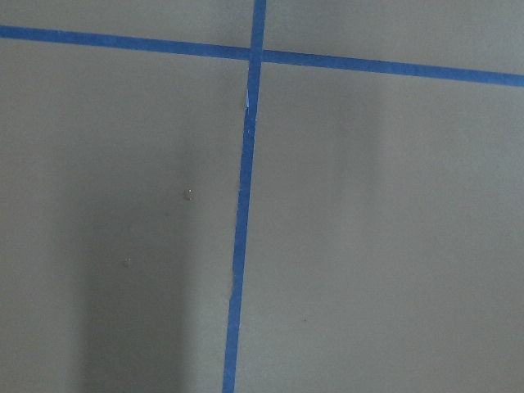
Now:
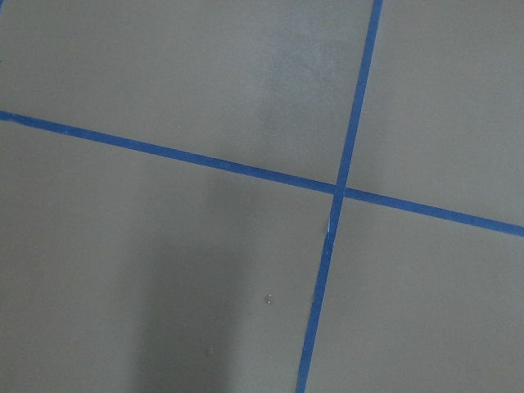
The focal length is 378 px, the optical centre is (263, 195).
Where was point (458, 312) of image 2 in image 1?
[406, 178]
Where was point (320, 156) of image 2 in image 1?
[226, 15]
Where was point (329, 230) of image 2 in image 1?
[249, 104]
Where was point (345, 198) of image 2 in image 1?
[262, 63]
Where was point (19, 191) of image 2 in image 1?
out of view
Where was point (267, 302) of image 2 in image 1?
[186, 198]
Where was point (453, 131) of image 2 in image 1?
out of view
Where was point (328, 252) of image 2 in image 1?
[251, 131]
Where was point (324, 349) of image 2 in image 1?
[259, 240]
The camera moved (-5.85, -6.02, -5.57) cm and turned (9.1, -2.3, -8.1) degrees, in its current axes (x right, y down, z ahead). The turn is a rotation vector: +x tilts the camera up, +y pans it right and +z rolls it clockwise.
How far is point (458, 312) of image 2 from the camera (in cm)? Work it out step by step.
In image 1: (406, 178)
Lens distortion: small
Corrected for the turn = (406, 178) rotated by (-9.1, 2.3, 8.1) degrees = (422, 260)
Disparity in y = 260 − 312 = -52 px
Pixels from centre = 260 − 195 = 65 px
Depth = (focal length × move down − pixels from centre × move ahead) / disparity = (378 × (-6.02) − 65 × (-5.57)) / (-52) = (-2275.56 − (-362.05)) / (-52) = -1913.51 / (-52) = 36.8 cm
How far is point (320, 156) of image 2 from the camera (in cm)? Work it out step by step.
In image 1: (226, 15)
Lens distortion: small
Corrected for the turn = (226, 15) rotated by (-9.1, 2.3, 8.1) degrees = (263, 82)
Disparity in y = 82 − 156 = -74 px
Pixels from centre = 82 − 195 = -113 px
Depth = (focal length × move down − pixels from centre × move ahead) / disparity = (378 × (-6.02) − (-113) × (-5.57)) / (-74) = (-2275.56 − 629.41) / (-74) = -2904.97 / (-74) = 39.3 cm
